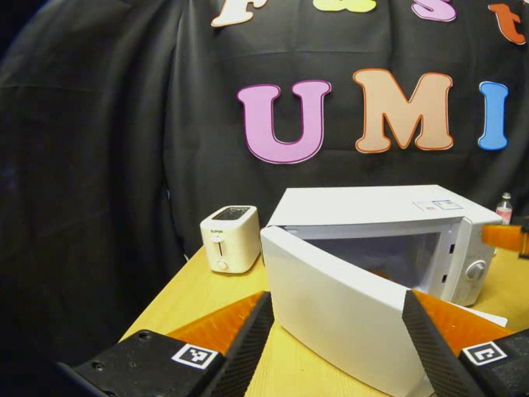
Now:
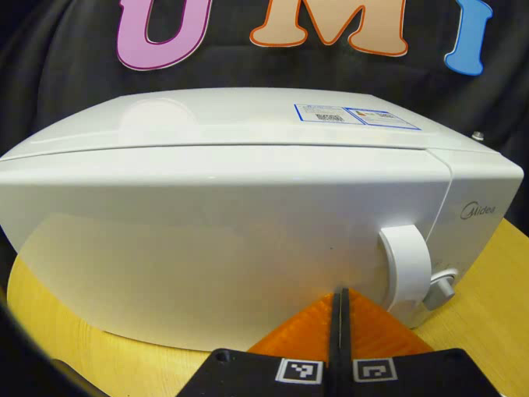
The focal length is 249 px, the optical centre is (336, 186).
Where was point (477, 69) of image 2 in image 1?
[503, 142]
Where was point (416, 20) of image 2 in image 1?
[456, 116]
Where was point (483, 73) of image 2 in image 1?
[508, 144]
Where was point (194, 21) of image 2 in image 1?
[312, 130]
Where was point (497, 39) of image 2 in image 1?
[515, 111]
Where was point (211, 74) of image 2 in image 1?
[330, 169]
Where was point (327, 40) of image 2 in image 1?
[403, 145]
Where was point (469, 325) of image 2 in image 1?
[508, 307]
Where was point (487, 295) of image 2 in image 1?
[519, 293]
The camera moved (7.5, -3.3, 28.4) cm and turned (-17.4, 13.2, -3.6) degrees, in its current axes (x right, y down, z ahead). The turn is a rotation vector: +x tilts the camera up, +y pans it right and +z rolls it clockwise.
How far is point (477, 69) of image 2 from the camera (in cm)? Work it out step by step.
In image 1: (503, 142)
Lens distortion: too large to triangulate
Depth by eye ≈ 53.4 cm
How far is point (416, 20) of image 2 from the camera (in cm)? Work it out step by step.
In image 1: (456, 116)
Lens distortion: too large to triangulate
Depth by eye ≈ 43.4 cm
